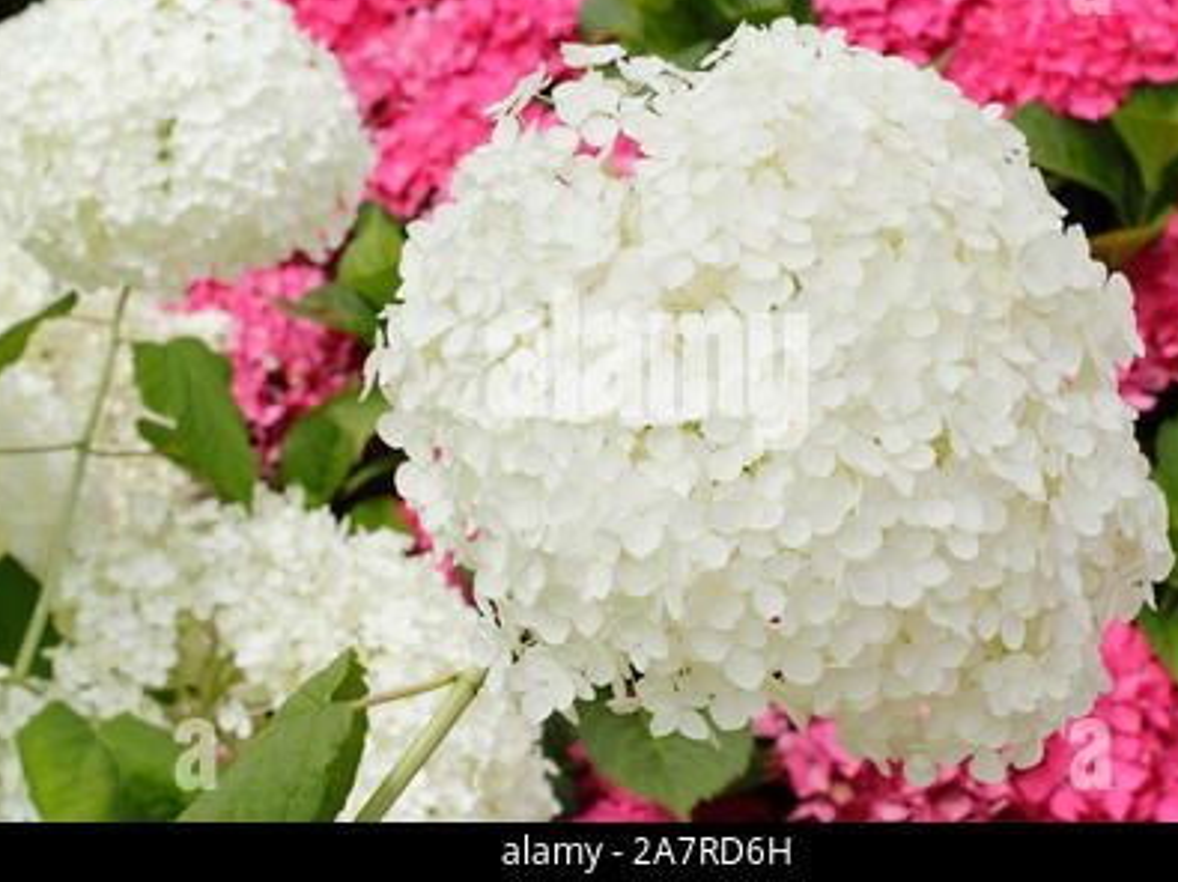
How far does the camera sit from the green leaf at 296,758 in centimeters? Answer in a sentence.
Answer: The distance from the camera to the green leaf at 296,758 is 91.9 centimetres.
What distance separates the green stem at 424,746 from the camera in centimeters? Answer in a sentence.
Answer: The range from the camera to the green stem at 424,746 is 92.2 centimetres.
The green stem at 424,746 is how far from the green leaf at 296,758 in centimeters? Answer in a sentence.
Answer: distance from the green leaf at 296,758 to the green stem at 424,746 is roughly 3.7 centimetres
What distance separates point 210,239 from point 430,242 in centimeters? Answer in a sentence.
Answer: Point 430,242 lies at a distance from point 210,239 of about 39.6 centimetres.
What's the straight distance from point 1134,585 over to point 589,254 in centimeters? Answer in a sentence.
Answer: The distance separating point 1134,585 and point 589,254 is roughly 18.8 centimetres.
